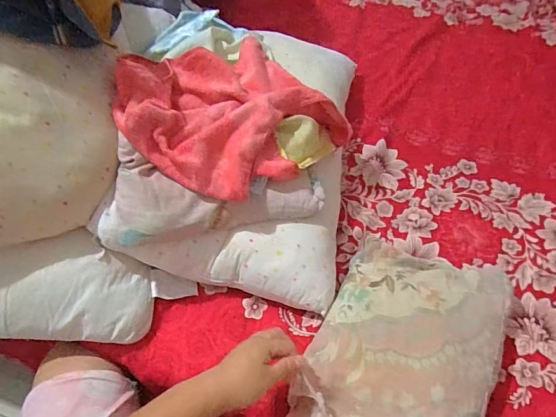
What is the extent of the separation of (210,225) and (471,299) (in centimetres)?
41.3

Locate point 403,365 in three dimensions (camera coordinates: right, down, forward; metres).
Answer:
(0.167, 0.209, 0.535)

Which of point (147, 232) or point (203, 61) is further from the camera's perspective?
point (203, 61)

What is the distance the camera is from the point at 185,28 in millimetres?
779

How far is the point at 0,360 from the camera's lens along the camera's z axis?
3.526 ft

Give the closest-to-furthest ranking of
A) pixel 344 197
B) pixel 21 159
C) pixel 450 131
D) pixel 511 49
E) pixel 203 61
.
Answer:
pixel 21 159
pixel 203 61
pixel 344 197
pixel 450 131
pixel 511 49

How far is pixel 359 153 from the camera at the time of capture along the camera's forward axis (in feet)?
2.83

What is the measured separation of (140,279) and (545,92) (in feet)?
3.49

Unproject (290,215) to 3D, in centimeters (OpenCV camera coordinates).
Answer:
(1.9, 1.2, 63.7)

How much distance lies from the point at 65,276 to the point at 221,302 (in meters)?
0.24

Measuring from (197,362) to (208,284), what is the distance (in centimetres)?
12.9

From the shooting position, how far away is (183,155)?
574mm

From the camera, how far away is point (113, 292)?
0.58 meters

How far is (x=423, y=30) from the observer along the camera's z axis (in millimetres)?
1177

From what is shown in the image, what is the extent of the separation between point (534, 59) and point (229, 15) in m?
0.84

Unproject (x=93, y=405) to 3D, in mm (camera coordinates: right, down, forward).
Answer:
(-246, 263, 526)

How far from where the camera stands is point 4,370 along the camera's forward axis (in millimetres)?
1070

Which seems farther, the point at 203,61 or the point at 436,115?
the point at 436,115

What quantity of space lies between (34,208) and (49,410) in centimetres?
27.0

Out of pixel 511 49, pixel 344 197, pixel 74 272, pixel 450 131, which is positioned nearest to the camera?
pixel 74 272

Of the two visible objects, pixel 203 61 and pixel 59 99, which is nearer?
pixel 59 99

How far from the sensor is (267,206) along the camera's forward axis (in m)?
0.62

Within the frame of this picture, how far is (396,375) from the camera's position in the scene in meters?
0.53
